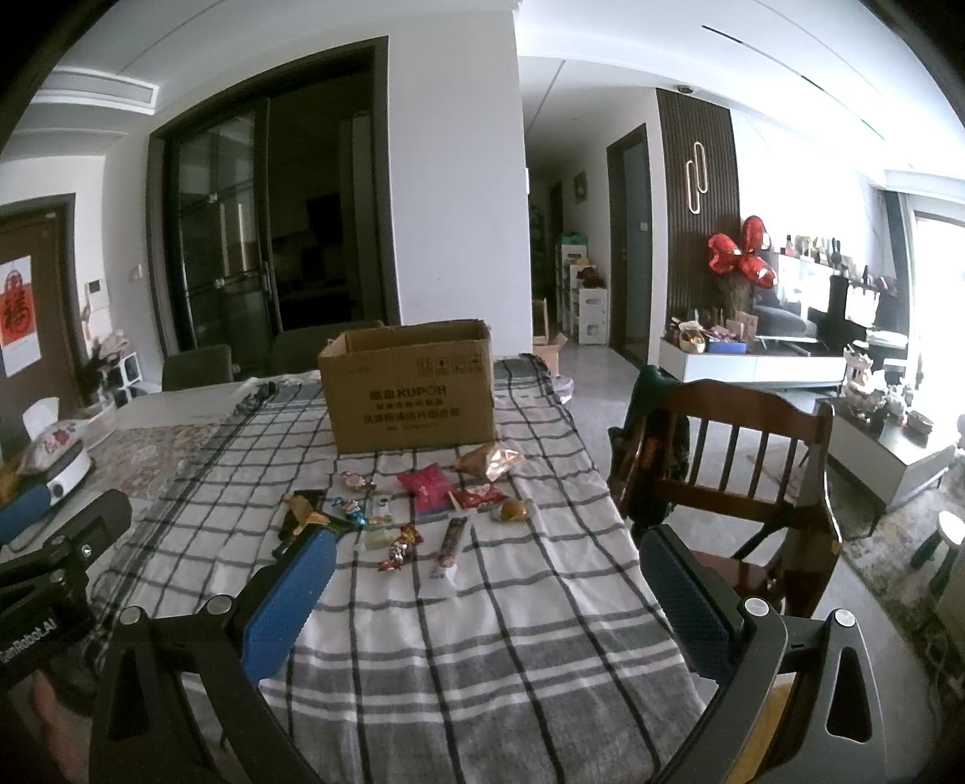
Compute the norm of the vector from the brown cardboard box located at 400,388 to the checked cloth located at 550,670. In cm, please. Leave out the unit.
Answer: 37.2
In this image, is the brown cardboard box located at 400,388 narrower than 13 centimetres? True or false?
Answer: false
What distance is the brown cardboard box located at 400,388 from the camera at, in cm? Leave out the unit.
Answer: 47.4
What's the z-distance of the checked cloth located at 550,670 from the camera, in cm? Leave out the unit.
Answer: 21.7
